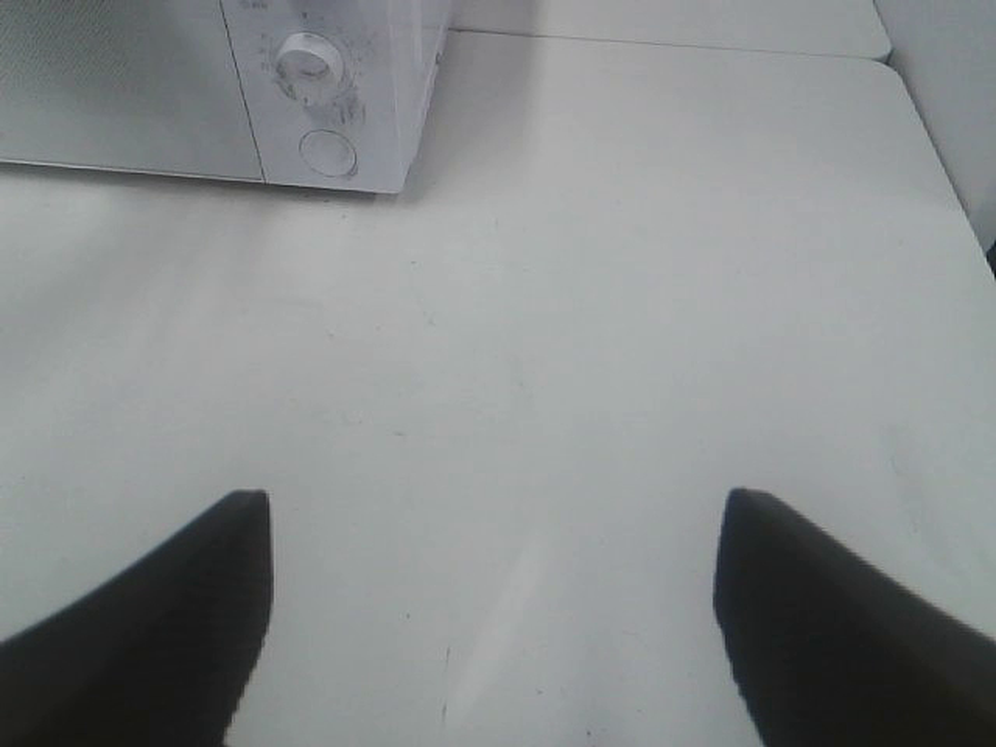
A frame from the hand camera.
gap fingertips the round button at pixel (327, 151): 42.1 centimeters
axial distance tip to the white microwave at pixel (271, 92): 39.1 centimeters
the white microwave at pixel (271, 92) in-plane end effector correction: 12.7 centimeters left, then 4.6 centimeters up
